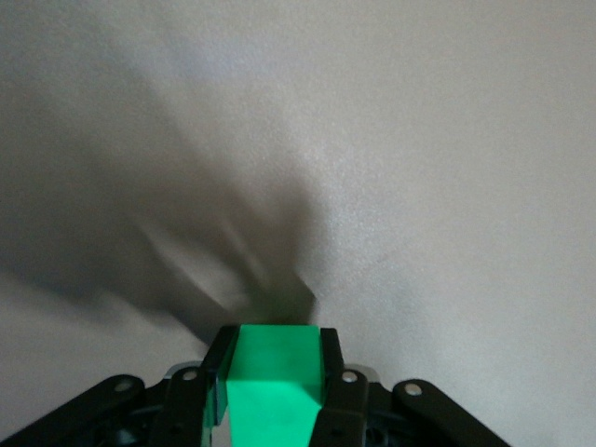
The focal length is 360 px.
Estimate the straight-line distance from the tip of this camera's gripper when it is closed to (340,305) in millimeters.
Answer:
39

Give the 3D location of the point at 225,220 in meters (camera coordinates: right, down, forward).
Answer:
(-0.030, -0.003, 0.143)

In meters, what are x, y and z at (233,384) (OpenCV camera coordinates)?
(-0.023, 0.053, 0.122)

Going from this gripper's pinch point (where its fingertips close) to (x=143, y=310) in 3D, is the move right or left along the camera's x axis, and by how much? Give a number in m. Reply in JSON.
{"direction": "left", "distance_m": 0.056}

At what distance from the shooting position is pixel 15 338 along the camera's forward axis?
0.482 feet

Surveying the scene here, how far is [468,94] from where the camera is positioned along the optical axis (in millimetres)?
141

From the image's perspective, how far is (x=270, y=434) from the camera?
129mm

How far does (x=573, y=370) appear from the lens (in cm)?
21.2

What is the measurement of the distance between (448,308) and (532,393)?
94 millimetres

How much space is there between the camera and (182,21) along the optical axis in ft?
0.381

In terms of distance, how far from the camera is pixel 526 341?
19.8cm

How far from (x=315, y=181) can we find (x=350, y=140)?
0.021 m

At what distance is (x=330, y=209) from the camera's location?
14.9 cm

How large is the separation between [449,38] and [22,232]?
173mm

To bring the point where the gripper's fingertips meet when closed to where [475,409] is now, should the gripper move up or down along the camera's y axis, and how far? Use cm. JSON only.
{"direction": "down", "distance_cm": 4.5}

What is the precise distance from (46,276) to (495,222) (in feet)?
0.630

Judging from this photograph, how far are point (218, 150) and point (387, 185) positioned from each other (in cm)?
6.9

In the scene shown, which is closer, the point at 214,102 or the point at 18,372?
the point at 214,102

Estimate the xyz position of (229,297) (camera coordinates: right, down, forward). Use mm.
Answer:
(-31, 30, 157)

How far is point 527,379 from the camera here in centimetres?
20.9

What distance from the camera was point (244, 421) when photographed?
0.417ft

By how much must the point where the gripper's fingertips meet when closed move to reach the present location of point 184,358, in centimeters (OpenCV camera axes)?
(-4.3, -0.2, 0.1)

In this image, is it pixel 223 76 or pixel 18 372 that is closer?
pixel 223 76

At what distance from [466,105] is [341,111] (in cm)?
5.1

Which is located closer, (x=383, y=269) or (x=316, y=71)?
(x=316, y=71)

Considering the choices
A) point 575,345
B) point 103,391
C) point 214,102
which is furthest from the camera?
point 575,345

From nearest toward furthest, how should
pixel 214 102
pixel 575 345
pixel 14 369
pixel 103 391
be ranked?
1. pixel 103 391
2. pixel 214 102
3. pixel 14 369
4. pixel 575 345
